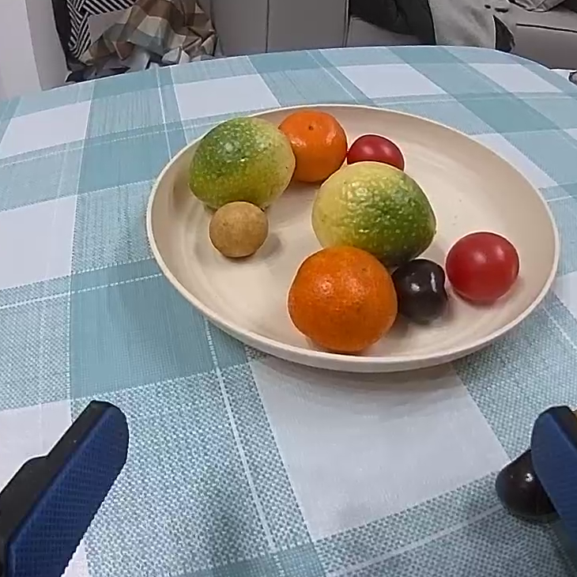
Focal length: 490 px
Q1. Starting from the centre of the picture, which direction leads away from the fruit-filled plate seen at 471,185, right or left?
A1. left

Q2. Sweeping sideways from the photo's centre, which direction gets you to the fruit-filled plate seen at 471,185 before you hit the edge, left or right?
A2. right

